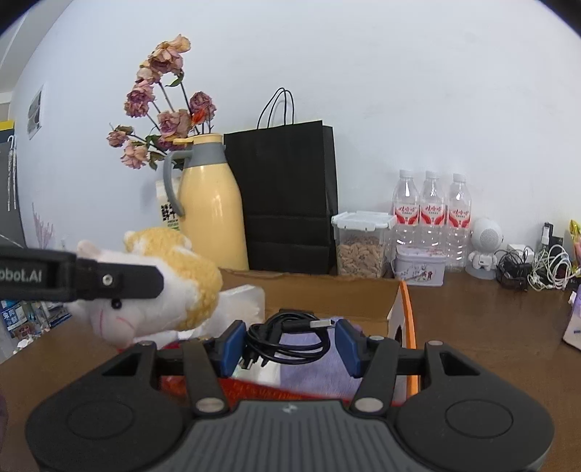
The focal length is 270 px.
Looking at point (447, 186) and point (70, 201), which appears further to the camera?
point (70, 201)

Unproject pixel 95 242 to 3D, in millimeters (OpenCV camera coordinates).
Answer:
(-957, -96, 1070)

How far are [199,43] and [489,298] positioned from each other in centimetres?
102.7

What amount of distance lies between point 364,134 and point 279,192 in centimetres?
24.6

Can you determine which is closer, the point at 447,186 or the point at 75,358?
the point at 75,358

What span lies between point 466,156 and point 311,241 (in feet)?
1.39

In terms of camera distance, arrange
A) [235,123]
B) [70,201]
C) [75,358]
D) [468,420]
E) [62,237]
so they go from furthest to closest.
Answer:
1. [62,237]
2. [70,201]
3. [235,123]
4. [75,358]
5. [468,420]

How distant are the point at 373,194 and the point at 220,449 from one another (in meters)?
0.64

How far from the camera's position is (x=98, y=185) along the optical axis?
94.5 centimetres

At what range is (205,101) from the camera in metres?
0.48

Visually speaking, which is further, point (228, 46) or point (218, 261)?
point (228, 46)

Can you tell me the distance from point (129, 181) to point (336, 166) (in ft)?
2.53

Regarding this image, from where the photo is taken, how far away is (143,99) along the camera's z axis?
18.03 inches

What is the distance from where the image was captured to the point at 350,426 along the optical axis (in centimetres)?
4.9

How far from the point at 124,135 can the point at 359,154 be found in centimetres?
63.0

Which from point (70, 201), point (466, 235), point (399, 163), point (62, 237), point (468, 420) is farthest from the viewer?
point (62, 237)

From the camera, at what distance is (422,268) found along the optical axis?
492 millimetres

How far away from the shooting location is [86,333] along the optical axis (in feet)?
1.23

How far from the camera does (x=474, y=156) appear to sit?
48.9cm

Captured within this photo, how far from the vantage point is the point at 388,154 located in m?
0.56

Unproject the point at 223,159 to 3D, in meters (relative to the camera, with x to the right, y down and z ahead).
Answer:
(-0.136, -0.203, 0.501)

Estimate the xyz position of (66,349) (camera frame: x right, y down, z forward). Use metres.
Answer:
(-0.384, 0.151, 0.325)

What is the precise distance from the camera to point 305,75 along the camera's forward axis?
55.8 centimetres
